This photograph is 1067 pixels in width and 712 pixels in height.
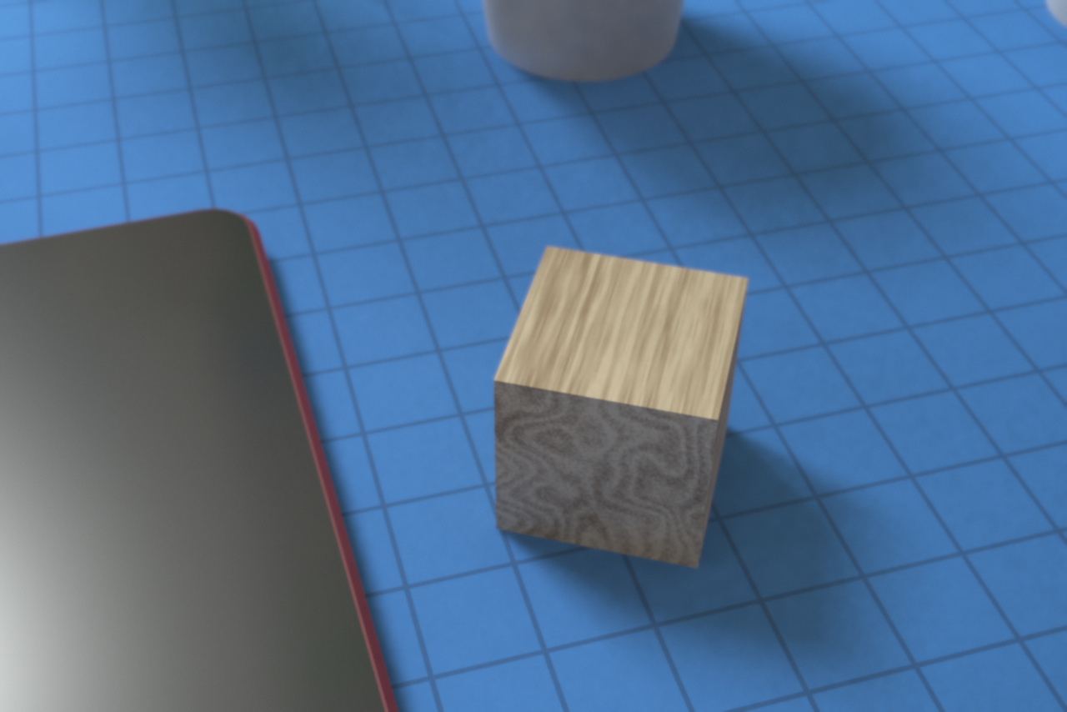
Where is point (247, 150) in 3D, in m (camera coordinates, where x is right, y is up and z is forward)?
(-0.066, 0.048, 0.323)

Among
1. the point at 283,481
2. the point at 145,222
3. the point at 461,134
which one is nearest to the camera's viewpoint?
the point at 283,481

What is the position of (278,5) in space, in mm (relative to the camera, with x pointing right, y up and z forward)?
(-69, 94, 374)

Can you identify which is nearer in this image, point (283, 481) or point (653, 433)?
point (653, 433)

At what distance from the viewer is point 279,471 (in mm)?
237

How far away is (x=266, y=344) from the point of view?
26.1 cm

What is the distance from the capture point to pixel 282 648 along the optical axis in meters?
0.210

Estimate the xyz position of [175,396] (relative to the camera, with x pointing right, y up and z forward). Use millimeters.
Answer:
(-64, -7, 250)

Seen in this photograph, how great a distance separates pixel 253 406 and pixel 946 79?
0.199m

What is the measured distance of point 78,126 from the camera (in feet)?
1.082

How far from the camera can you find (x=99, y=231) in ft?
0.938

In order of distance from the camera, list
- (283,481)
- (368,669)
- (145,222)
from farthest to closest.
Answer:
(145,222)
(283,481)
(368,669)

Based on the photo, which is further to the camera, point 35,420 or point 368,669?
point 35,420

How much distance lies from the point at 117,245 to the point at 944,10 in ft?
0.746

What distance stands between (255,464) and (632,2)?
156 mm

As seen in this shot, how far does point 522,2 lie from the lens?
335 millimetres

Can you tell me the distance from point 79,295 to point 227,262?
29 mm

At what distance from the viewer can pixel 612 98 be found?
341mm

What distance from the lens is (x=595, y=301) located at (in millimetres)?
229

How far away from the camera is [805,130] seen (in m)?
0.331

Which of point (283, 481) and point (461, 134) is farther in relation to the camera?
point (461, 134)

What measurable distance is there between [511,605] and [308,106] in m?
0.158

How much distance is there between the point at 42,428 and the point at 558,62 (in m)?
0.160
